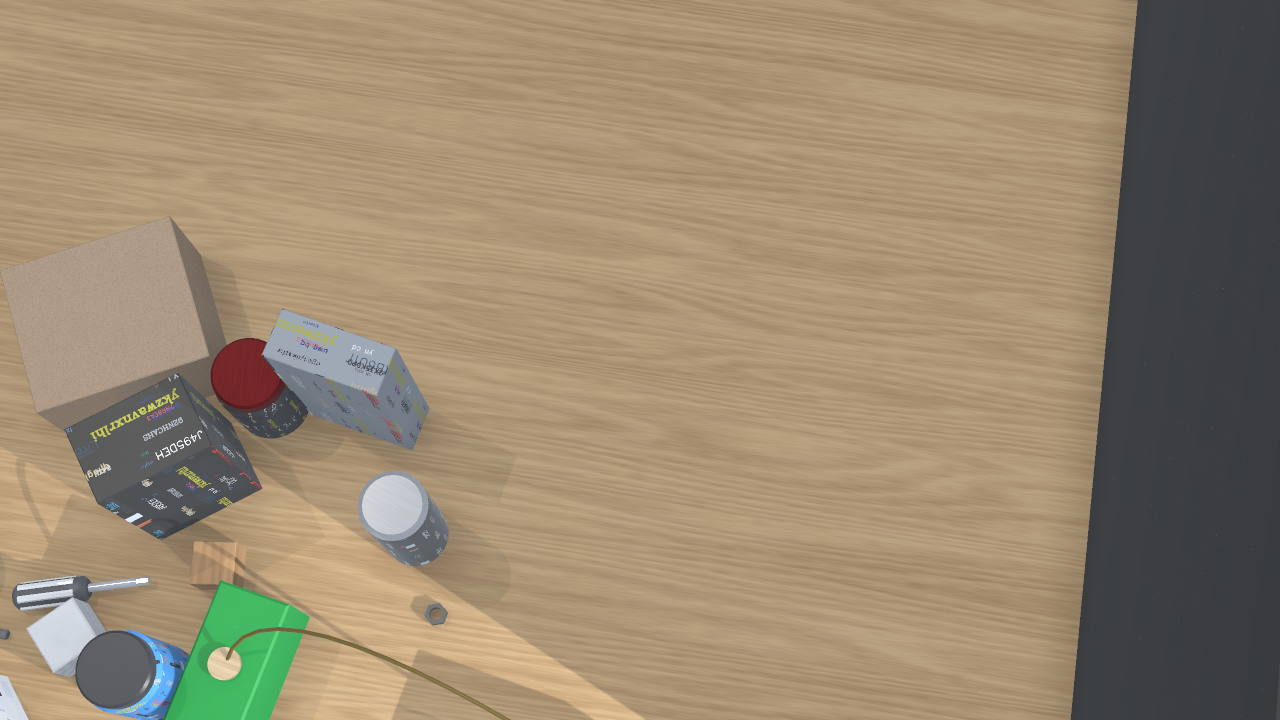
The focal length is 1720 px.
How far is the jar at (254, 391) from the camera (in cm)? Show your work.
Real span ≈ 4.7 cm
Endpoints: (226, 409), (278, 377)
Span in pixels = √((278 - 226)² + (409 - 377)²) = 61 px
Distance = focal length × real span / span in pixels = 1720 × 4.7 / 61 = 132.5 cm
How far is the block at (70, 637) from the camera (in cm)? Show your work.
Real span ≈ 4.9 cm
Endpoints: (43, 656), (97, 619)
Span in pixels = √((97 - 43)² + (656 - 619)²) = 65 px
Distance = focal length × real span / span in pixels = 1720 × 4.9 / 65 = 129.7 cm
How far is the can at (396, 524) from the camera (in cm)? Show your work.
Real span ≈ 5.1 cm
Endpoints: (379, 542), (428, 495)
Span in pixels = √((428 - 379)² + (542 - 495)²) = 68 px
Distance = focal length × real span / span in pixels = 1720 × 5.1 / 68 = 129.0 cm
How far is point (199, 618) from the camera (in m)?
1.391
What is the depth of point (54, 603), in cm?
138.1
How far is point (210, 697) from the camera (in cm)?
129.4
